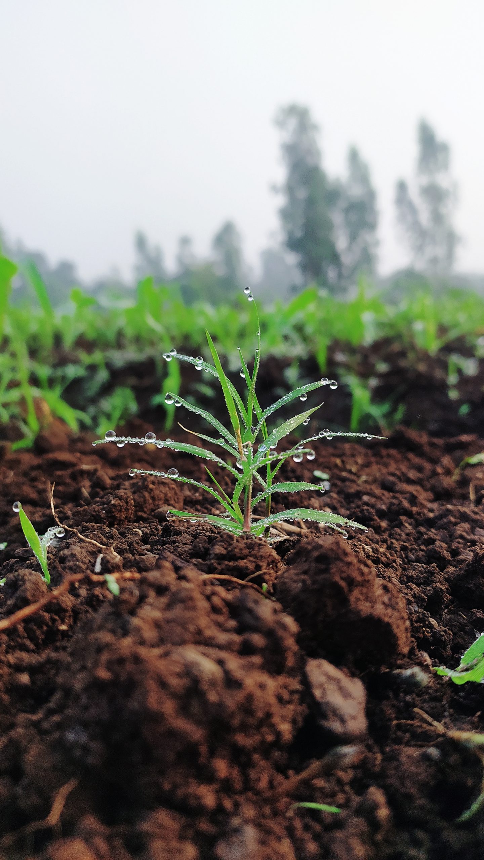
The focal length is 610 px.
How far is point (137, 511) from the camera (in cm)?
27.4
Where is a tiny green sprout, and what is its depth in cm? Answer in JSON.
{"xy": [245, 450], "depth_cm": 22.8}
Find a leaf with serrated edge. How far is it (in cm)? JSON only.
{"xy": [179, 448], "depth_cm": 22.7}
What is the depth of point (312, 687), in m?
0.17
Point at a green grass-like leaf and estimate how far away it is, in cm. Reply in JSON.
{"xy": [34, 543], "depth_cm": 21.5}
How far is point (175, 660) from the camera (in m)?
0.15
